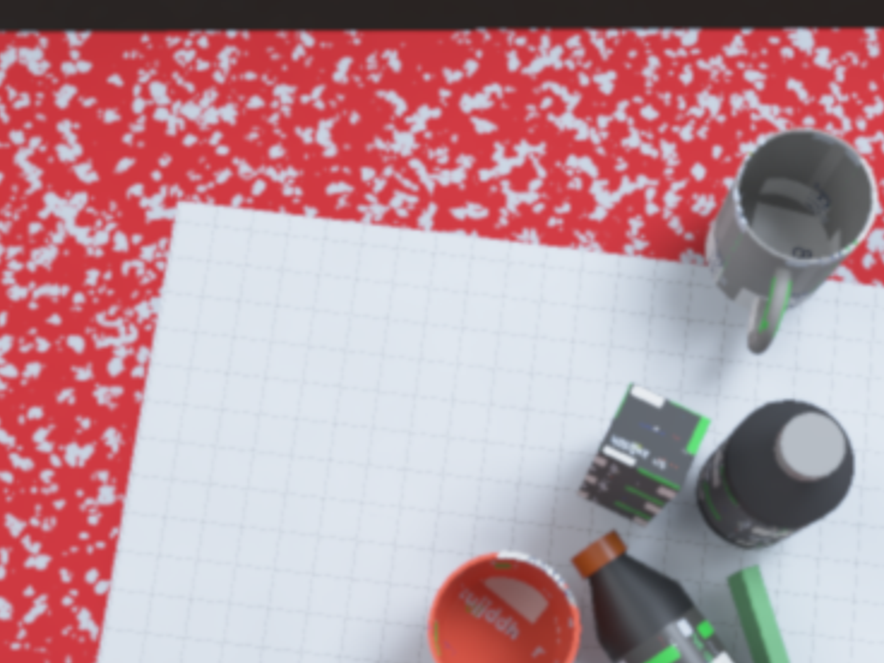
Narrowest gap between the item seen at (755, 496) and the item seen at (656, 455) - 15 mm
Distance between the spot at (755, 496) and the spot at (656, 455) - 61 mm
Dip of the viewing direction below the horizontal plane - 74°
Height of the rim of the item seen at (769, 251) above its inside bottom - 88 mm
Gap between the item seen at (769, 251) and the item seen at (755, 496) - 37 mm
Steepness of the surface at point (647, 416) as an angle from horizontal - 0°
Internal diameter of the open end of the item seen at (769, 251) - 71 mm
